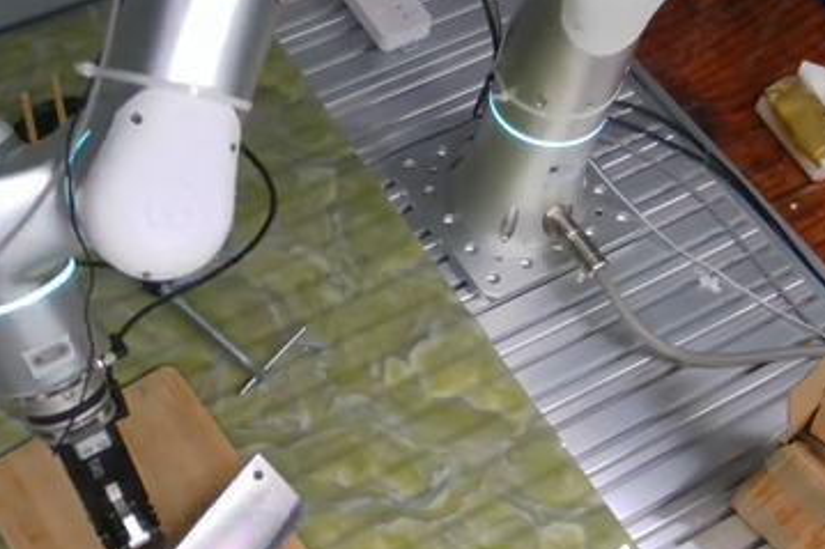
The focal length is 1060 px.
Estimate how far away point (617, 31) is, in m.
0.950
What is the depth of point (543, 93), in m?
1.024
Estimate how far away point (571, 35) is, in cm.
95.3
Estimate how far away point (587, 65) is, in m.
0.985
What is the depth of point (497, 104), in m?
1.085
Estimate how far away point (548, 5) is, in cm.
95.1
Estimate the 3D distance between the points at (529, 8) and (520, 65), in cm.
5.7
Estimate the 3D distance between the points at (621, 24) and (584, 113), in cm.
11.6
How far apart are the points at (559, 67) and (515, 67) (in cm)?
5.0
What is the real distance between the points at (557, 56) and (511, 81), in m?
0.069
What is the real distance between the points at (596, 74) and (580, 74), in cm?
1.6
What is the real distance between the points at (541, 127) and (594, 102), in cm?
5.6
